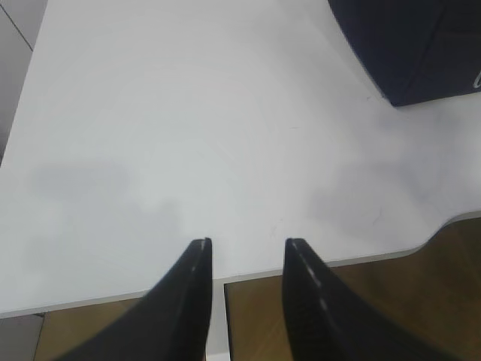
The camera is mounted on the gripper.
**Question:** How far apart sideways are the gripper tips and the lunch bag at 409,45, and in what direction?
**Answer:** Right by 0.132 m.

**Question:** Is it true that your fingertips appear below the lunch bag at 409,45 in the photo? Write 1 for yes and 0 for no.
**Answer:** 1.

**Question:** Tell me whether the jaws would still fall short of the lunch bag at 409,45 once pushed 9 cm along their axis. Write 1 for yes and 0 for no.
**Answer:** 1

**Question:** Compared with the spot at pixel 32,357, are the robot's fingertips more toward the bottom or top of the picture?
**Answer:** Top.

